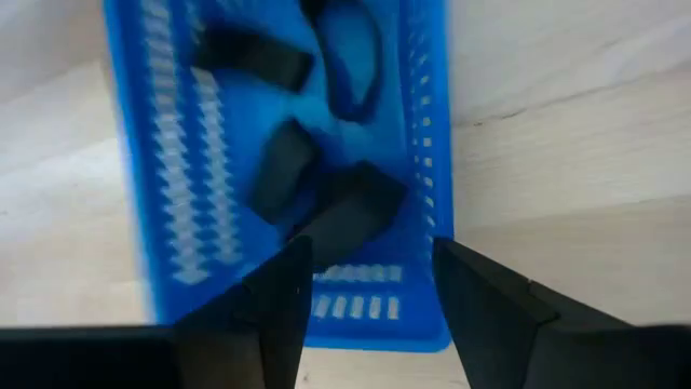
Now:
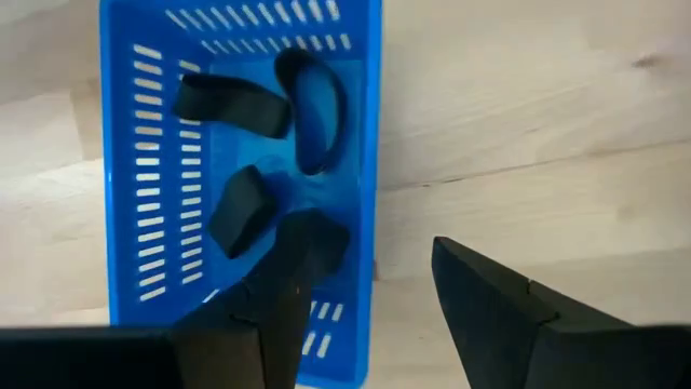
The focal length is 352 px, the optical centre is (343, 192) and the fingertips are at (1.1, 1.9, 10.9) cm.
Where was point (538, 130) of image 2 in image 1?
[615, 43]
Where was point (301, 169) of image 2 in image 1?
[341, 117]
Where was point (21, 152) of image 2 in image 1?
[64, 130]
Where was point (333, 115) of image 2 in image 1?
[369, 55]
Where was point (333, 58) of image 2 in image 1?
out of view
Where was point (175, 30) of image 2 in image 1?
out of view
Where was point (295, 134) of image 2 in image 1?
[326, 81]
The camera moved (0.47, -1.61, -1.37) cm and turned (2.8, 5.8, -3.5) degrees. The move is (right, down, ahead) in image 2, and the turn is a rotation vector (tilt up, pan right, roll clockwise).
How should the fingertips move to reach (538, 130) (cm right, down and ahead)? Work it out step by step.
Same point in image 1: (615, 43)
Lens distortion: small
Without the rotation = (615, 43) rotated by (-2.8, -5.8, 3.5) degrees = (565, 87)
Shift in y = 87 - 130 = -43 px
Pixels from centre = 87 - 192 = -105 px
Depth = (focal length · move down - pixels from centre · move ahead) / shift = (352 · (-1.61) - (-105) · (-1.37)) / (-43) = (-566.72 - 143.85) / (-43) = -710.57 / (-43) = 16.5 cm
Right of the camera = (x - centre x) · depth / focal length = (538 - 343) · 16.5 / 352 = 9.1 cm
Down from the camera = (y - centre y) · depth / focal length = (130 - 192) · 16.5 / 352 = -2.9 cm
Offset = (right, down, depth) - fingertips = (9.1, -2.9, 16.5) - (1.1, 1.9, 10.9) = (8.0, -4.8, 5.6) cm
Would the fingertips close on that exact spot? no
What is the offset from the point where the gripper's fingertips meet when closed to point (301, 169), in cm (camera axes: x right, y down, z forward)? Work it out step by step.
Same point in image 1: (341, 117)
Lens distortion: small
Without the rotation = (341, 117) rotated by (-2.8, -5.8, 3.5) degrees = (309, 133)
Shift in y = 133 - 169 = -36 px
Pixels from centre = 133 - 192 = -59 px
Depth = (focal length · move down - pixels from centre · move ahead) / shift = (352 · (-1.61) - (-59) · (-1.37)) / (-36) = (-566.72 - 80.83) / (-36) = -647.55 / (-36) = 18.0 cm
Right of the camera = (x - centre x) · depth / focal length = (301 - 343) · 18.0 / 352 = -2.1 cm
Down from the camera = (y - centre y) · depth / focal length = (169 - 192) · 18.0 / 352 = -1.2 cm
Offset = (right, down, depth) - fingertips = (-2.1, -1.2, 18.0) - (1.1, 1.9, 10.9) = (-3.2, -3.1, 7.1) cm
Would the fingertips close on that exact spot? no
